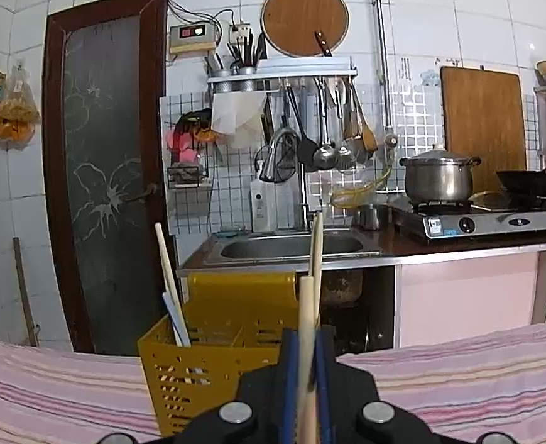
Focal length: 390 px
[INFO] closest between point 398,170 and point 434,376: Point 434,376
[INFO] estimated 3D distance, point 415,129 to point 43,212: 177 cm
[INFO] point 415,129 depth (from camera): 155 cm
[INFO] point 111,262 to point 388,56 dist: 156 cm
